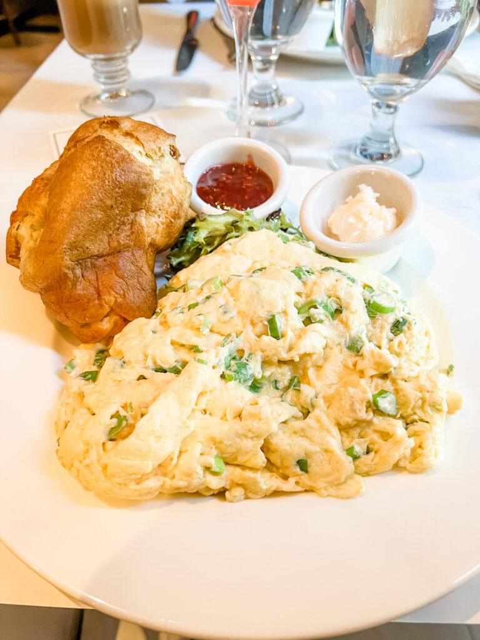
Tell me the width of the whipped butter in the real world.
0.039 m
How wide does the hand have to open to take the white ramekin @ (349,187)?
0.069 m
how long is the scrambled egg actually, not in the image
0.174 m
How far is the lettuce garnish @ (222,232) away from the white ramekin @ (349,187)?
0.083 m
